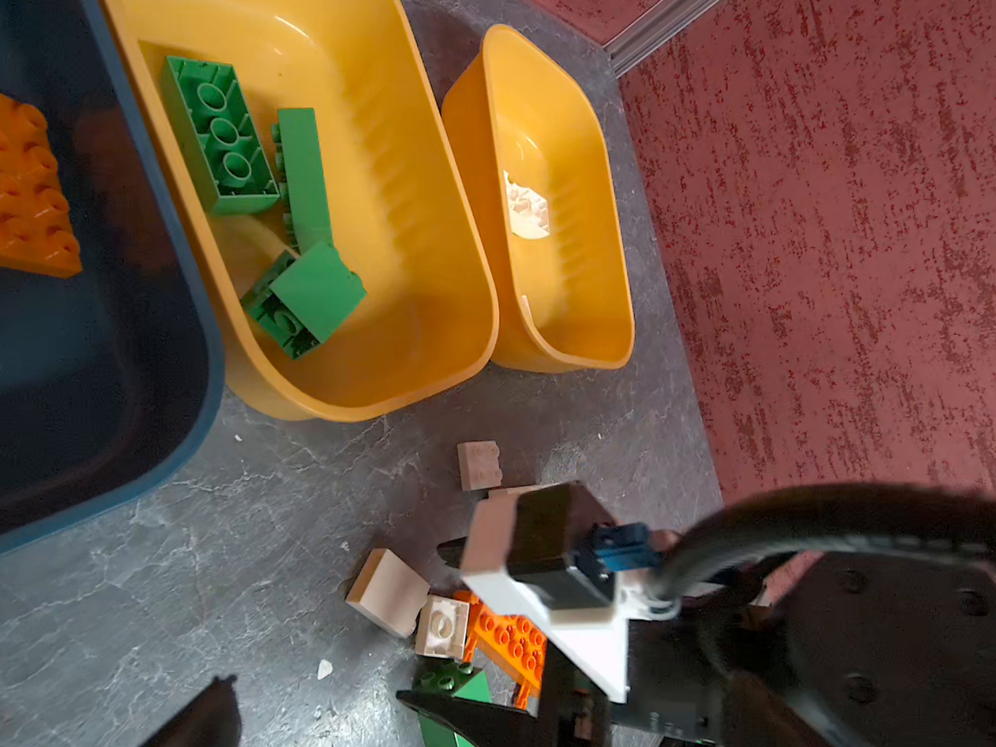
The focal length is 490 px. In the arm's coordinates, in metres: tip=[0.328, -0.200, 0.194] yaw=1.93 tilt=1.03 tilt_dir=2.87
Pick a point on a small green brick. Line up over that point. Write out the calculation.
Small green brick: pixel (309, 292)
Going straight down, the gripper lands at: (196, 632)
Offset right in the picture ≈ 0.008 m
Offset up in the picture ≈ 0.139 m
Picture right, in the arm's axes = (cos(yaw), sin(yaw)) = (cos(1.93), sin(1.93)) = (-0.352, 0.936)
Picture up, in the arm's axes = (-sin(yaw), cos(yaw)) = (-0.936, -0.352)
Move = offset right * picture right + offset up * picture up = 0.008 * (-0.352, 0.936) + 0.139 * (-0.936, -0.352) = (-0.133, -0.041) m
New position = tip + move = (0.328, -0.200) + (-0.133, -0.041) = (0.195, -0.241) m
Length of the move = sqrt((-0.133)^2 + (-0.041)^2) = 0.139 m
Lined up to begin with (within 0.02 m)? 0.139 >= 0.02, so no
